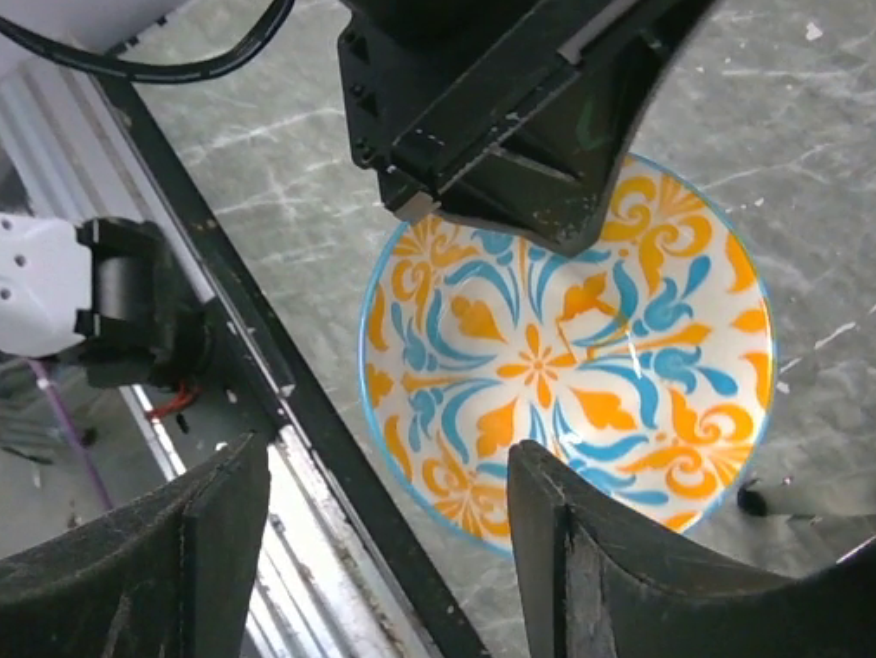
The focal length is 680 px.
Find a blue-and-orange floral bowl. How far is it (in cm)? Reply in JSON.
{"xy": [620, 355], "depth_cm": 23.7}
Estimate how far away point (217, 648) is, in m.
0.109
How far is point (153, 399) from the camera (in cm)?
49.3
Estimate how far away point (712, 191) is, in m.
0.471
